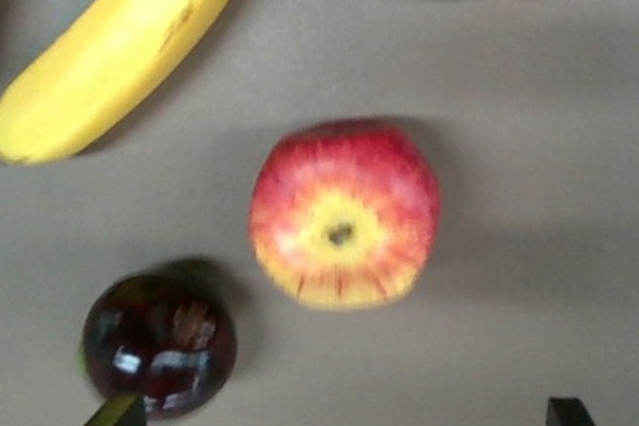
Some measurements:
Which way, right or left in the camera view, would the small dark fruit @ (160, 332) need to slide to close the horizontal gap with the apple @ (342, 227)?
right
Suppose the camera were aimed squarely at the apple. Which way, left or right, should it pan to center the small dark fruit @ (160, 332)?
left
